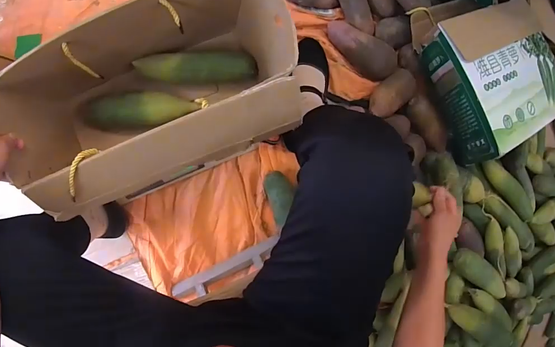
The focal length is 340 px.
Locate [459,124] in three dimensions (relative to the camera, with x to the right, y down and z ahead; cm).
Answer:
(38.9, -9.8, 63.9)

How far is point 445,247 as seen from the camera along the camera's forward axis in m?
0.48

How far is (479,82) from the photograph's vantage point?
560mm

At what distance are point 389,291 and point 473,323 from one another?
23.7 cm

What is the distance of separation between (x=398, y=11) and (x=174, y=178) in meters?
0.63

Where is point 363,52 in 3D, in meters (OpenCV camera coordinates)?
(0.189, -0.244, 0.666)

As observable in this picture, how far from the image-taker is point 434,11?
0.66 metres

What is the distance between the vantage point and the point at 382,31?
716mm

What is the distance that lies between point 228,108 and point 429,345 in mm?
413

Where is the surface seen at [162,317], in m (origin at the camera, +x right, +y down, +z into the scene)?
(-0.145, 0.193, 0.411)

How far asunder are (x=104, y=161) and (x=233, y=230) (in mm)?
427

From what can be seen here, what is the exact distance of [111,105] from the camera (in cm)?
52.9

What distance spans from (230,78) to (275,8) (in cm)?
20.5

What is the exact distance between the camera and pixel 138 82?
541 millimetres

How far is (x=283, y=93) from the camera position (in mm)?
380

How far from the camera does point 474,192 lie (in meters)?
0.73

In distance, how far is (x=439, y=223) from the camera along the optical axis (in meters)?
0.51
